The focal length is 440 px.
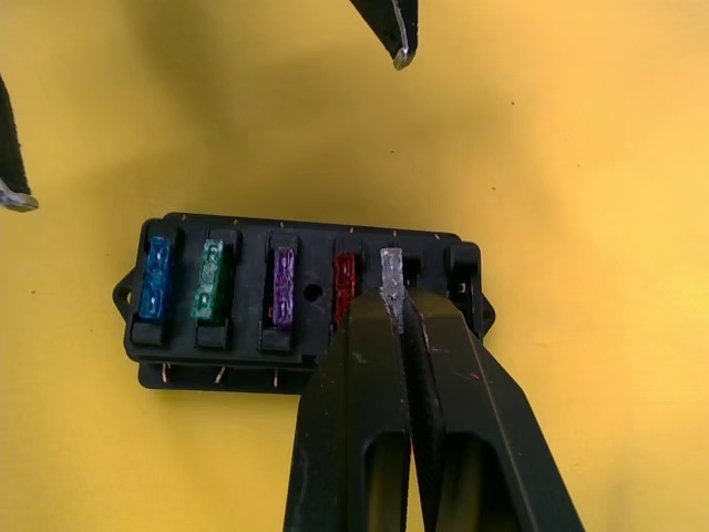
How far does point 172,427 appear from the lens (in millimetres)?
122

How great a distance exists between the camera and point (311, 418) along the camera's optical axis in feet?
0.200

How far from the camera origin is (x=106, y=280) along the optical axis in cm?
13.0

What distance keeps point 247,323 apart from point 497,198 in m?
0.095

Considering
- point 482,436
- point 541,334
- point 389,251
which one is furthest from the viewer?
point 541,334

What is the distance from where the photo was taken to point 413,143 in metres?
0.153

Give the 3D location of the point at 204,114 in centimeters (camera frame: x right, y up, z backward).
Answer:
(-5.0, 4.9, -14.5)

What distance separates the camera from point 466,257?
0.390 ft

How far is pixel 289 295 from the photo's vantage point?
10.8 cm

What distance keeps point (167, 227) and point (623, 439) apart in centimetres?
14.8

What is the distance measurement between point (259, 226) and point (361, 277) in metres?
0.030

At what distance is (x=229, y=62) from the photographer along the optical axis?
15.0cm

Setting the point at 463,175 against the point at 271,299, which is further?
the point at 463,175

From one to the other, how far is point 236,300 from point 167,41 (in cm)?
10.0

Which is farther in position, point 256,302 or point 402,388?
point 256,302

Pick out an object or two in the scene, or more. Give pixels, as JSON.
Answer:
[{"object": "clear grey fuse", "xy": [390, 275]}]

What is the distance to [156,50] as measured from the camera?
14.8cm

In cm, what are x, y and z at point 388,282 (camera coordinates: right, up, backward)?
(0.8, -0.4, -10.3)
